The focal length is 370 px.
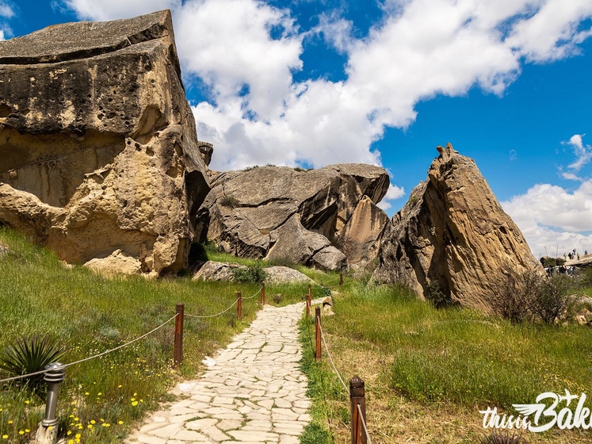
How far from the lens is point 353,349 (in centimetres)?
726

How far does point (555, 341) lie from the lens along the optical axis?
6.88 meters

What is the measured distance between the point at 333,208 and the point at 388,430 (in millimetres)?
26895

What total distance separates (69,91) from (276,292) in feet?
36.6

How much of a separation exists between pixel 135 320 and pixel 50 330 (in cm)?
199

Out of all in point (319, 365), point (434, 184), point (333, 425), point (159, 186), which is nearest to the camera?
point (333, 425)

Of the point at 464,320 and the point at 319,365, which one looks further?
the point at 464,320

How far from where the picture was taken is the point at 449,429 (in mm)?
4084

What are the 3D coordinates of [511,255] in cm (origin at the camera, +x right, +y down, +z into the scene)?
(533, 84, 946)

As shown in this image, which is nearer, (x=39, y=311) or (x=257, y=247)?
(x=39, y=311)

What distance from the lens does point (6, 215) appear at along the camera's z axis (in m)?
12.8

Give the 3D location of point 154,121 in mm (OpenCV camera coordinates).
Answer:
(-5296, -3758, 13887)

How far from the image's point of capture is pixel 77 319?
254 inches

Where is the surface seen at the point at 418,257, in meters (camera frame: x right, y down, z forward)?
(3.99, 1.16, 12.42)

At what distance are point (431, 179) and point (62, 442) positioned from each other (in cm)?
1081

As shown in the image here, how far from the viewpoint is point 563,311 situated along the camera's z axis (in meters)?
8.35

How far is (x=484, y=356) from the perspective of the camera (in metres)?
6.06

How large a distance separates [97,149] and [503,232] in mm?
13250

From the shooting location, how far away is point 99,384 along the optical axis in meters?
4.33

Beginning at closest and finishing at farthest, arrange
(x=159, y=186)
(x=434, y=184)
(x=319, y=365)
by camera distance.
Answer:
(x=319, y=365) < (x=434, y=184) < (x=159, y=186)

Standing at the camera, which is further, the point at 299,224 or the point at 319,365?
the point at 299,224

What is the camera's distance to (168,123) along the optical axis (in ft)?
46.7

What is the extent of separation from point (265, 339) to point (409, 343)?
3463 millimetres
